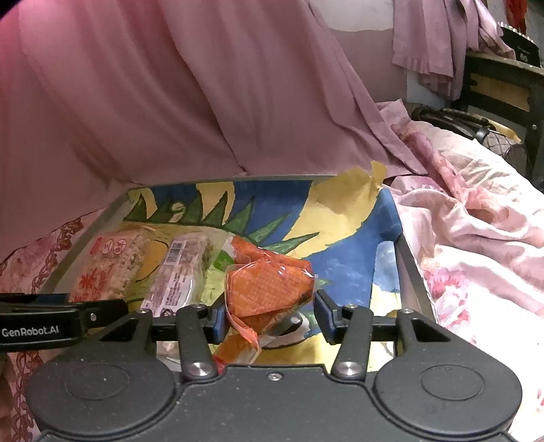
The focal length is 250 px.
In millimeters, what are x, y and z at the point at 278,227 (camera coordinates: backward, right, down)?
(-281, 4, -8)

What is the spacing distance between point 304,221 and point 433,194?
161 millimetres

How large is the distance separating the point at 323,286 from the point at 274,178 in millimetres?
161

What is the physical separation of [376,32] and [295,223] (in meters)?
0.60

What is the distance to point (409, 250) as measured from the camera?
7.16 inches

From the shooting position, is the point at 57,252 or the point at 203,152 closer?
the point at 57,252

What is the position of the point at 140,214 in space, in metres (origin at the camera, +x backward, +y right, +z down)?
(-0.327, -0.192, -0.029)

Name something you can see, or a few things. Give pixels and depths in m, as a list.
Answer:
- orange snack packet (268, 285): 0.125 m

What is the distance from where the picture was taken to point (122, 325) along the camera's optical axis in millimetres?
76

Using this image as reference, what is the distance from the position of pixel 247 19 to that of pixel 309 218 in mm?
417

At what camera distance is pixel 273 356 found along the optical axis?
0.531 ft

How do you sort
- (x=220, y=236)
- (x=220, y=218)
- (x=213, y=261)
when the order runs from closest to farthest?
(x=213, y=261)
(x=220, y=236)
(x=220, y=218)

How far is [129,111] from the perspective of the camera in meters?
0.37

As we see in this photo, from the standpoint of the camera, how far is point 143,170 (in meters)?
0.43

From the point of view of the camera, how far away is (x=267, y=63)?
0.42 metres

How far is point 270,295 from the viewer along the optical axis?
4.83 inches

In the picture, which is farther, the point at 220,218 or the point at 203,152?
the point at 203,152

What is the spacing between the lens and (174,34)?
308 mm
